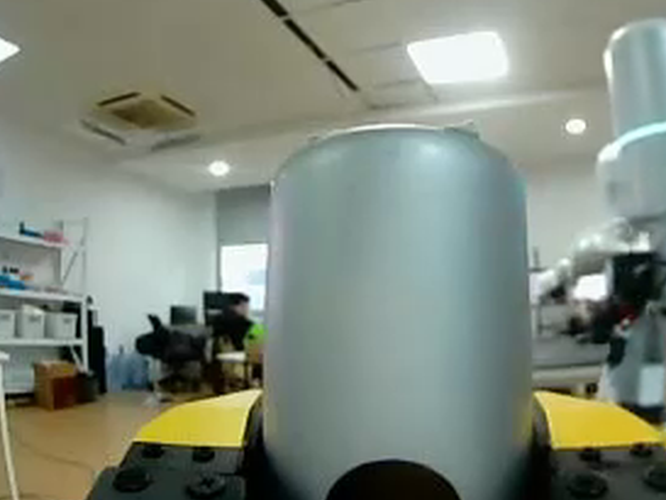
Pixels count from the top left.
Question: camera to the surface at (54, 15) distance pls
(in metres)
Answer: It's about 2.662 metres away.

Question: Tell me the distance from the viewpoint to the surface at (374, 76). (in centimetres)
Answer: Somewhere near 363.7 centimetres.

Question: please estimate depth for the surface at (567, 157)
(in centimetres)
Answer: I'd estimate 466.0 centimetres.

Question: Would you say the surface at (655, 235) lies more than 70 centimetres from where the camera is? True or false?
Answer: False

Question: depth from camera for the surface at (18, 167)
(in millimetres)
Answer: Its depth is about 4292 millimetres.

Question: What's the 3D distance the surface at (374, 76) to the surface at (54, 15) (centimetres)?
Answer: ~231.0 centimetres

